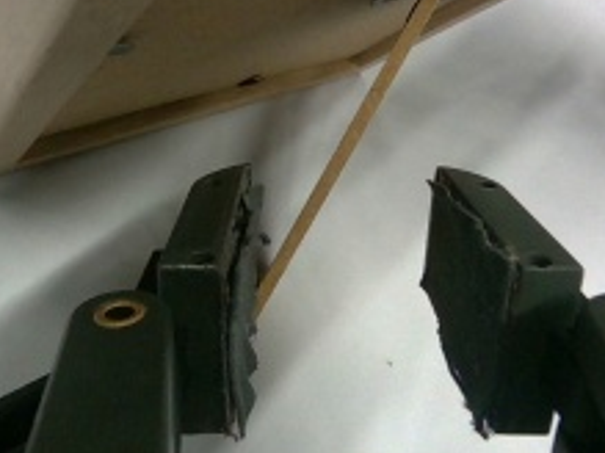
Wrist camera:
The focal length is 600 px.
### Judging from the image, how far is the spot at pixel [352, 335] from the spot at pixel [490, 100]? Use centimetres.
Roughly 11 centimetres.

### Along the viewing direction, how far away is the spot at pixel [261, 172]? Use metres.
0.16 metres, roughly.

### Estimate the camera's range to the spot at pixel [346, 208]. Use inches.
It's about 6 inches away.

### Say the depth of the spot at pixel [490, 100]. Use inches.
It's 8 inches away.

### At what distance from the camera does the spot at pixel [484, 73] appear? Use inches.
Maybe 9 inches.

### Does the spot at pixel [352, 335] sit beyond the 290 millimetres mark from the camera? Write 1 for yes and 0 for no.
0

